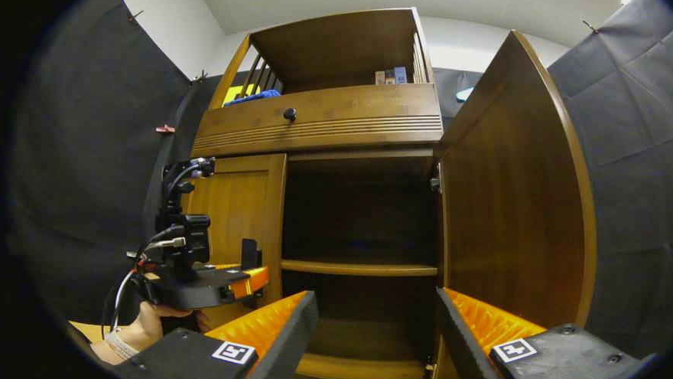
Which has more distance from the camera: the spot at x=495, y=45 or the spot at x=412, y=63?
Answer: the spot at x=495, y=45
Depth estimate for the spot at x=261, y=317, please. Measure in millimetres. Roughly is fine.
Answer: 107 millimeters
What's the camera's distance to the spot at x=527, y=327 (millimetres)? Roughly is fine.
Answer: 65 millimeters
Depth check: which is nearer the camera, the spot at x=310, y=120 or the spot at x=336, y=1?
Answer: the spot at x=310, y=120
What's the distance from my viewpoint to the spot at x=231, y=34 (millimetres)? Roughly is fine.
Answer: 1629 millimeters
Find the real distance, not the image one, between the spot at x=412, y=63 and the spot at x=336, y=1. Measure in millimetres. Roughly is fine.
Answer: 1421 millimeters
